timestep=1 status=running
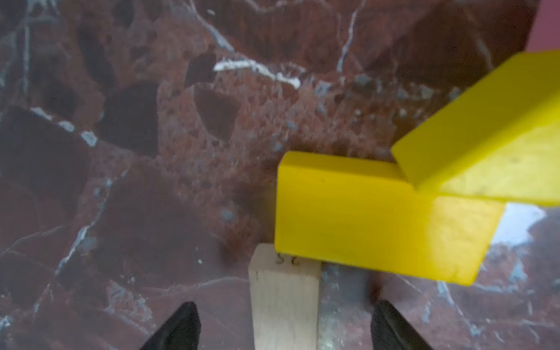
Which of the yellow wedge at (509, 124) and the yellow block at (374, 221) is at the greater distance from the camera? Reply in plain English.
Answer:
The yellow block sits farther back.
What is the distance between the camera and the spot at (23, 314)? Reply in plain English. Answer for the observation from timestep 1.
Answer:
Somewhere near 0.151 m.
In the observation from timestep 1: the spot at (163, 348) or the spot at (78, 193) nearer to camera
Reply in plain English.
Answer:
The spot at (163, 348) is the nearer one.
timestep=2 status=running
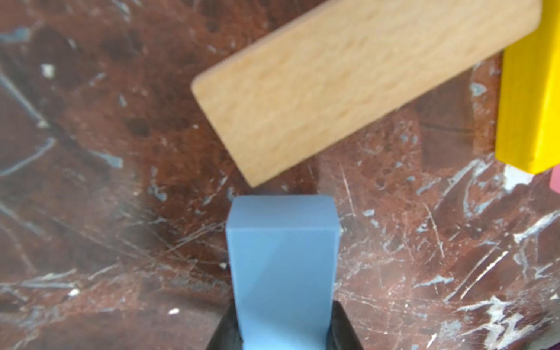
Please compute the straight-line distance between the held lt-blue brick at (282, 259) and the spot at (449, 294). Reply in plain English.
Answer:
~0.109 m
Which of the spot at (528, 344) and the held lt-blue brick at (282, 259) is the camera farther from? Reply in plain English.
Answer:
My answer is the spot at (528, 344).
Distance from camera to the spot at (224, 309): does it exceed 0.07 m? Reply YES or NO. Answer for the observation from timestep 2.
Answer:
YES
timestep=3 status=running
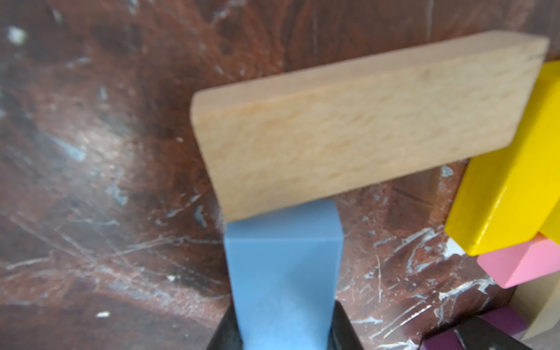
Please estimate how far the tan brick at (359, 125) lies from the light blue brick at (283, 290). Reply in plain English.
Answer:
Somewhere around 0.047 m.
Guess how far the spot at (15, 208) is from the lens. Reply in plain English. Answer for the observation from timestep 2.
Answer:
Maybe 0.065 m.
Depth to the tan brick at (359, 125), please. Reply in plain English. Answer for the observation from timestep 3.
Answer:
0.051 m.
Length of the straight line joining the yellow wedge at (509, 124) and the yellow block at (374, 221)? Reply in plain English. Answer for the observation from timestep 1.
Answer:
Estimated: 0.037 m.
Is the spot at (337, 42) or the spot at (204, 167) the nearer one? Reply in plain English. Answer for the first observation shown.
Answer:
The spot at (337, 42) sits closer.
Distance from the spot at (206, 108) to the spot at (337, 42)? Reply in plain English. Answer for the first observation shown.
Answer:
Best guess: 0.045 m.
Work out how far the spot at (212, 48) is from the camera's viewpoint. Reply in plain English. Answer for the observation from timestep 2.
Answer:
0.058 m, roughly.
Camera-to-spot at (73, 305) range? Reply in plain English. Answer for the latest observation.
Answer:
It's 0.079 m away.
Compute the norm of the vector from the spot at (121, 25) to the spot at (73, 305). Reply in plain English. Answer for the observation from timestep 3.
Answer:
Just about 0.080 m.
